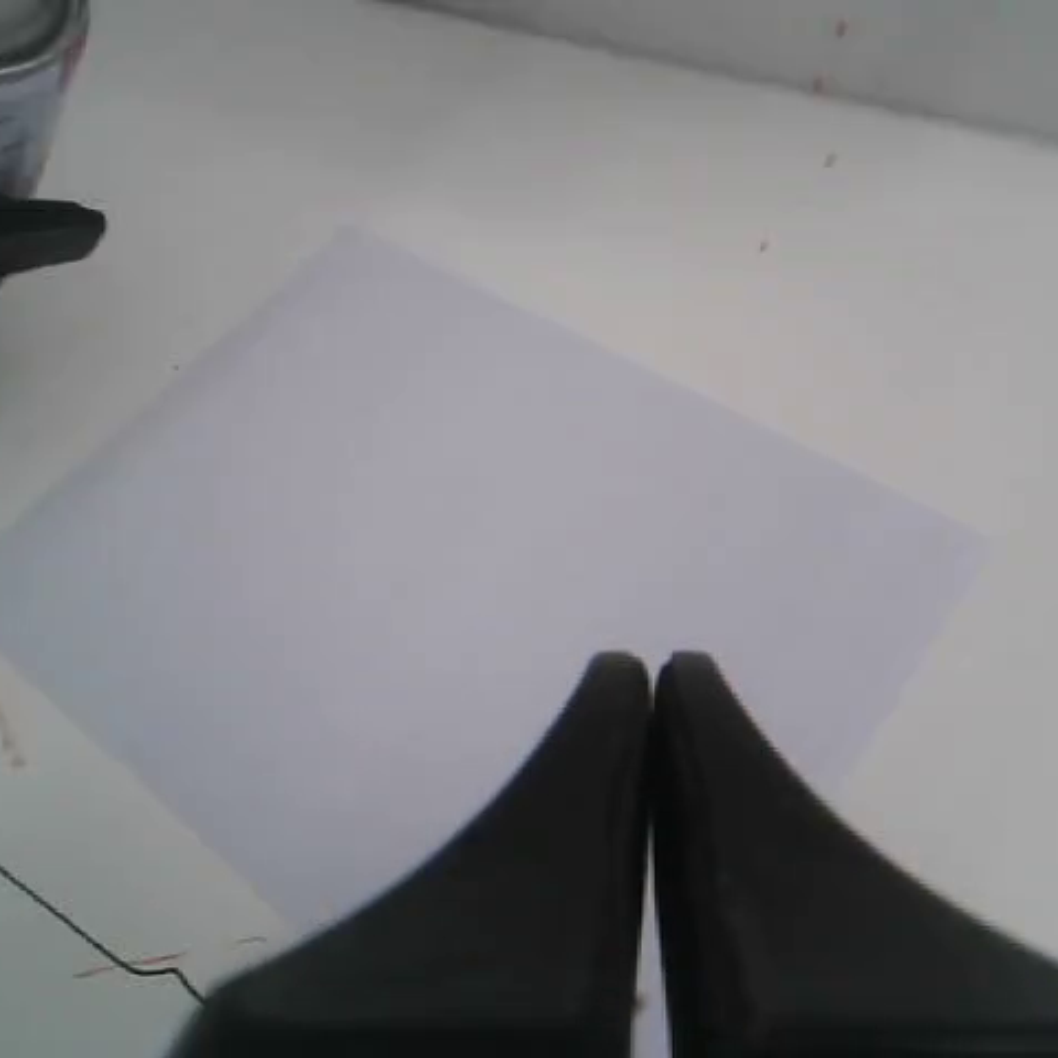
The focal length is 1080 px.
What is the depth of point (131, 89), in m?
0.55
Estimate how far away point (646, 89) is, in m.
0.48
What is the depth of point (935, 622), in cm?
33.2
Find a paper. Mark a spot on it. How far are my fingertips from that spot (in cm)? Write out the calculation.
Where the fingertips would meet: pixel (648, 791), depth ≈ 12.0 cm
Paper: pixel (320, 596), depth ≈ 37.3 cm
Ahead = object depth - fingertip depth = 37.3 - 12.0 = 25.3 cm
Right of the fingertips ≈ -10.9 cm
Down from the fingertips ≈ 0.4 cm
Distance = √(ahead² + right² + down²) = √(25.3² + (-10.9)² + 0.4²) = 27.6 cm
